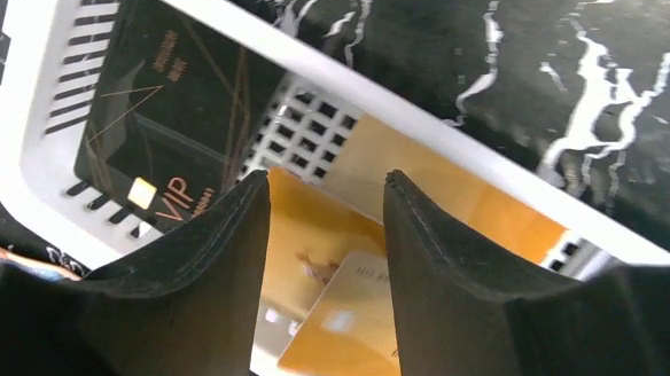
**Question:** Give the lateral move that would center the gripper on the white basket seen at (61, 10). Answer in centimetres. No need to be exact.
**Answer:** 8 centimetres to the left to line up with the white basket seen at (61, 10).

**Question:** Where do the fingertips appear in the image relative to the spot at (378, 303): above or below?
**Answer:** The fingertips appear above the spot at (378, 303) in the image.

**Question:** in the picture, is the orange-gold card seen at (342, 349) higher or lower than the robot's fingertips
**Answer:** In the picture, the orange-gold card seen at (342, 349) appears lower than the robot's fingertips.

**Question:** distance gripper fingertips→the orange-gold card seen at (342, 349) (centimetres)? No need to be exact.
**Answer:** Around 6 centimetres, I'd say.

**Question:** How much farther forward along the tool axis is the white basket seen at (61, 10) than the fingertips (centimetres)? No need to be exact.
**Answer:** That'd be 4 centimetres.

